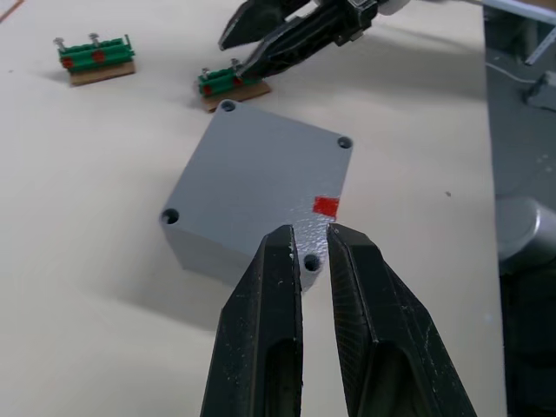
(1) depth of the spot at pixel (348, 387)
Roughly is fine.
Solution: about 7 cm
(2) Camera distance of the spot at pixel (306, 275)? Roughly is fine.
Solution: about 14 cm
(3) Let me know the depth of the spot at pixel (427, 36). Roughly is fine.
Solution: about 32 cm
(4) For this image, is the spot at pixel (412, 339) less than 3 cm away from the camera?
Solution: no
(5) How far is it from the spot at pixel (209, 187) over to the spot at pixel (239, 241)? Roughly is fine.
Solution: about 3 cm
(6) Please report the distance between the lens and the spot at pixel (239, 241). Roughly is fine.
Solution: about 14 cm
